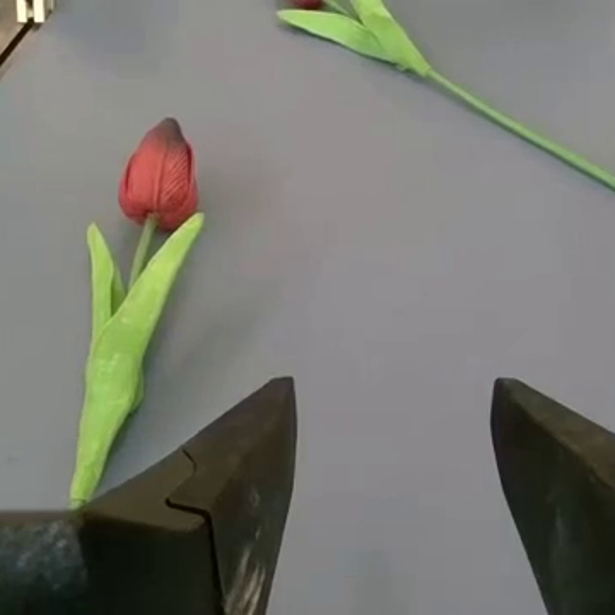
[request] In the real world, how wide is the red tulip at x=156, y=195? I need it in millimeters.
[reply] 29 millimeters
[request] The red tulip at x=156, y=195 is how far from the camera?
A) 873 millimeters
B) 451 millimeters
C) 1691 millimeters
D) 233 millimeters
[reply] D
